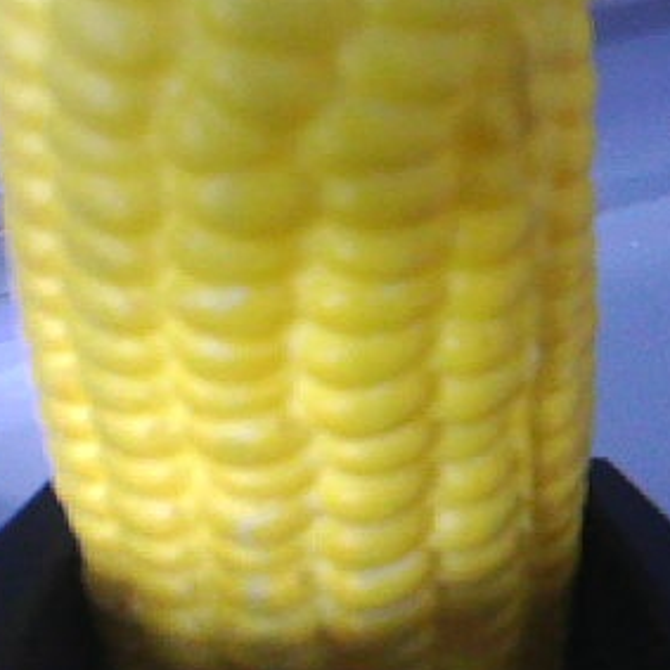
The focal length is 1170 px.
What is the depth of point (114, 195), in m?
0.077
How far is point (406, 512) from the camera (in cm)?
8.6
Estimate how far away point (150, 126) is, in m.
0.074
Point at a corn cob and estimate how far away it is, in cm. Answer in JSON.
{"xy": [301, 192], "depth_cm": 7.6}
